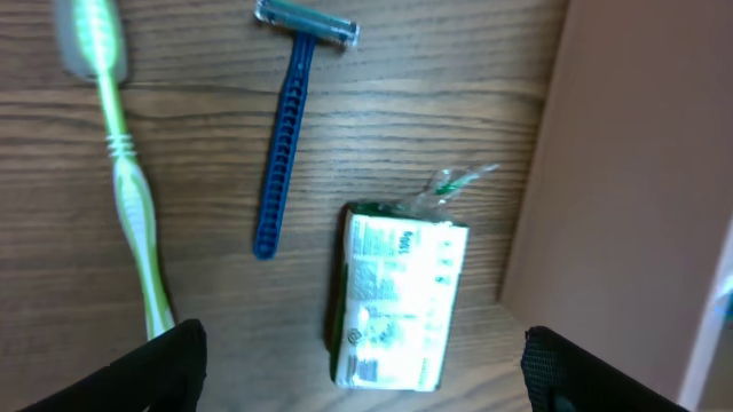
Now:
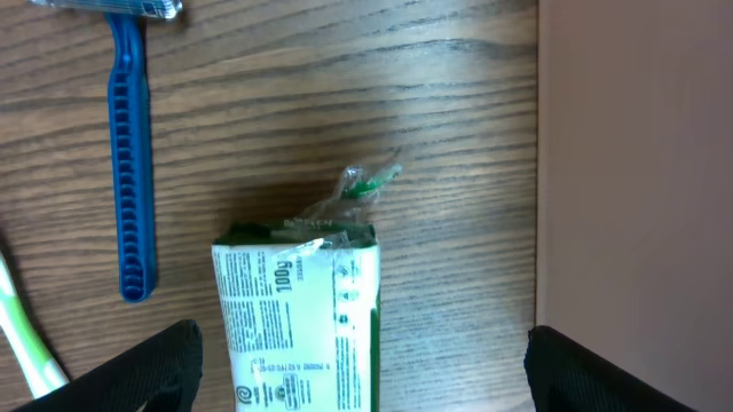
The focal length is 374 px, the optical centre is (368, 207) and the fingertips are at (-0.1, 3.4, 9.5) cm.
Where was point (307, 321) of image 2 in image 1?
[415, 279]
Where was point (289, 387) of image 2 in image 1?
[389, 331]
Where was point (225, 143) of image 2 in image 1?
[351, 141]
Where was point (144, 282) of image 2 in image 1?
[275, 243]
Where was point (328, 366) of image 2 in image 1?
[421, 317]
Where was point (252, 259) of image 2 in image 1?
[385, 227]
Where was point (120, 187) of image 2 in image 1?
[275, 163]
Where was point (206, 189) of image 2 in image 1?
[329, 174]
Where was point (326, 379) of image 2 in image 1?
[418, 327]
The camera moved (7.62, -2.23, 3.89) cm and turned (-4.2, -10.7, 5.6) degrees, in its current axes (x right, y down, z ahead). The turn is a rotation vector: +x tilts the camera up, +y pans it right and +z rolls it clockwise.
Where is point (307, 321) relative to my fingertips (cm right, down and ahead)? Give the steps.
Match in image 1: (415, 279)
Lens distortion: small
With the camera's turn undone = (415, 279) rotated by (4.2, 10.7, -5.6) degrees = (493, 245)
Parallax in x = 493 - 307 = 186 px
Pixels from centre = 493 - 368 = 125 px
Depth = (focal length · move right - pixels from centre · move ahead) / parallax = (374 · 7.62 - 125 · 3.89) / 186 = (2849.88 - 486.25) / 186 = 2363.63 / 186 = 12.7 cm
Right of the camera = (x - centre x) · depth / focal length = (307 - 368) · 12.7 / 374 = -2.1 cm
Down from the camera = (y - centre y) · depth / focal length = (321 - 207) · 12.7 / 374 = 3.9 cm
Offset = (right, down, depth) - fingertips = (-2.1, 3.9, 12.7) - (-0.1, 3.4, 9.5) = (-2.0, 0.5, 3.2) cm
Between the fingers? no
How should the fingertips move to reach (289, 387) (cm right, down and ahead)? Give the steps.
Match in image 1: (389, 331)
Lens distortion: small
With the camera's turn undone = (389, 331) rotated by (4.2, 10.7, -5.6) degrees = (470, 298)
Parallax in x = 470 - 289 = 181 px
Pixels from centre = 470 - 368 = 102 px
Depth = (focal length · move right - pixels from centre · move ahead) / parallax = (374 · 7.62 - 102 · 3.89) / 181 = (2849.88 - 396.78) / 181 = 2453.1 / 181 = 13.6 cm
Right of the camera = (x - centre x) · depth / focal length = (289 - 368) · 13.6 / 374 = -2.9 cm
Down from the camera = (y - centre y) · depth / focal length = (387 - 207) · 13.6 / 374 = 6.5 cm
Offset = (right, down, depth) - fingertips = (-2.9, 6.5, 13.6) - (-0.1, 3.4, 9.5) = (-2.8, 3.1, 4.1) cm
Between the fingers? no
